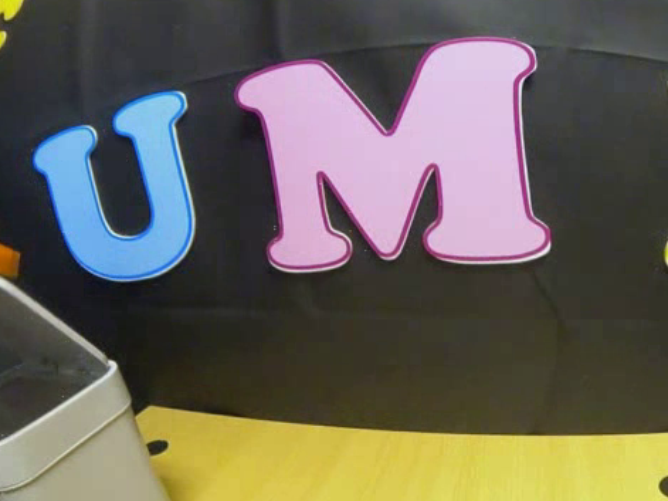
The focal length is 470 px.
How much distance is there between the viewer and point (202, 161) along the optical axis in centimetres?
61.1

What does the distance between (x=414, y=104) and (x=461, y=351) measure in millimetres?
357

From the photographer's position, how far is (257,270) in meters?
0.631

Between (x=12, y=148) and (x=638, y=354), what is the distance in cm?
104.6

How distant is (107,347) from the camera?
752 mm

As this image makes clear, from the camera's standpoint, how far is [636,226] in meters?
0.439

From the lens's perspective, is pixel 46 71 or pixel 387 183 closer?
pixel 387 183

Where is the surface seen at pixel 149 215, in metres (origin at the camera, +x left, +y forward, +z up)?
(0.288, 0.671, 0.074)

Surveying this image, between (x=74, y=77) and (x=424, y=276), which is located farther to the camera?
(x=74, y=77)

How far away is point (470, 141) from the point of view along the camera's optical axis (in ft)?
1.577

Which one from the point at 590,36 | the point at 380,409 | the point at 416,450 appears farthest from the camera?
the point at 380,409

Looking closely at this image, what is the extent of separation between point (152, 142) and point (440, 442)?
0.653m

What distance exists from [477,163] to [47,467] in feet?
1.742

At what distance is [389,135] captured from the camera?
0.513m

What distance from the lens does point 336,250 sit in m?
0.577

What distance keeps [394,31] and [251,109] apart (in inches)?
8.28

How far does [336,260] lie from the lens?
0.580 m

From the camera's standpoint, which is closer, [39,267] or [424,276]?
[424,276]

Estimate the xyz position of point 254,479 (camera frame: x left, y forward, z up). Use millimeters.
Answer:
(111, 518, -336)

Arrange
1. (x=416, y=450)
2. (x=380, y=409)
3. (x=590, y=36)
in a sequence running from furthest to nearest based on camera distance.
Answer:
(x=380, y=409) → (x=416, y=450) → (x=590, y=36)

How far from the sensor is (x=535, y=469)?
469 millimetres

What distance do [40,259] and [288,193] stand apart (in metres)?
0.491

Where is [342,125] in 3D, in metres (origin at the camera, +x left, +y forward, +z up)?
(-0.009, 0.529, 0.173)
